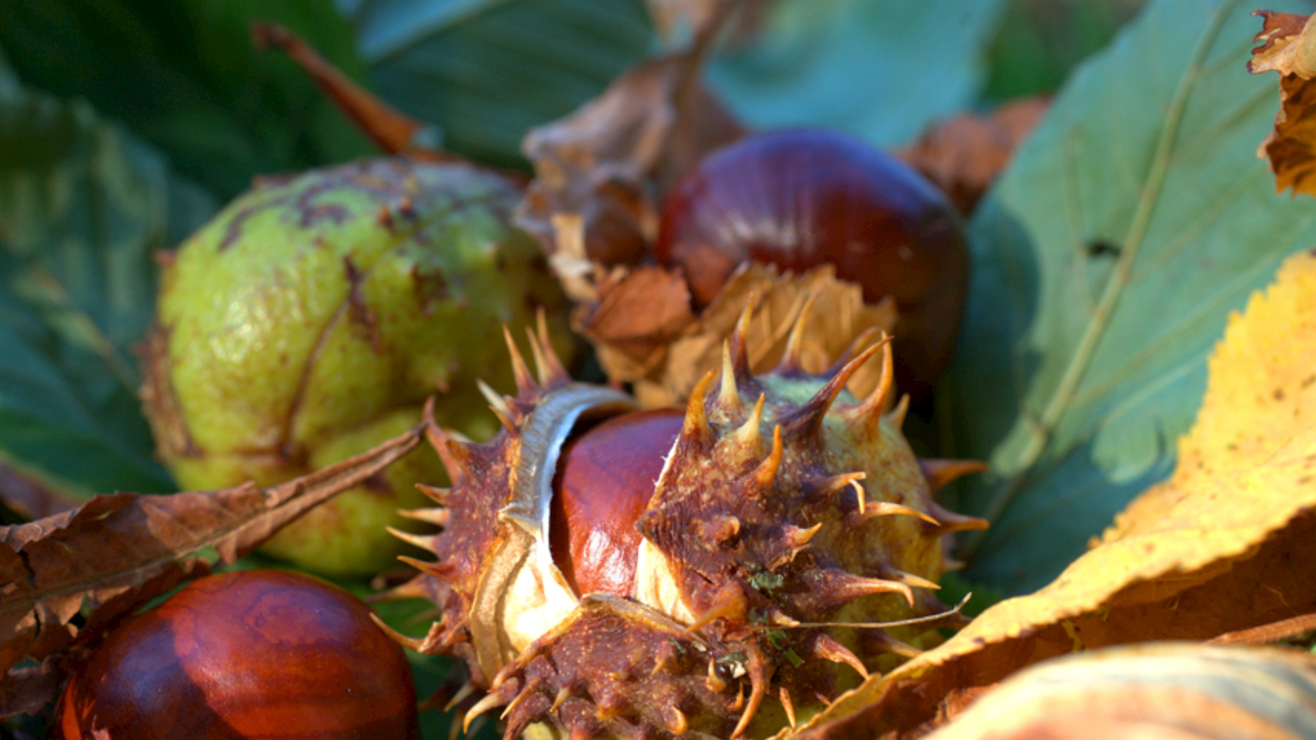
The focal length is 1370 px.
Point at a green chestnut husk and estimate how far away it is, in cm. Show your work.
Pixel: (341, 336)
Edges: (177, 478), (515, 185)
Size in pixels = √((515 - 177)² + (478 - 185)²) = 447 px
Actual size ≈ 4.5 cm
Distance = focal length × actual size / size in pixels = 1370 × 4.5 / 447 = 13.8 cm
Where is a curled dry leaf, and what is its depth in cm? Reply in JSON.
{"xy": [117, 557], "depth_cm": 11.7}
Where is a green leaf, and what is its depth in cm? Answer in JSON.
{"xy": [28, 276], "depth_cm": 17.7}
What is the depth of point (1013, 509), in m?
0.148
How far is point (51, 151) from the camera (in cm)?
17.8
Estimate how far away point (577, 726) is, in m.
0.104
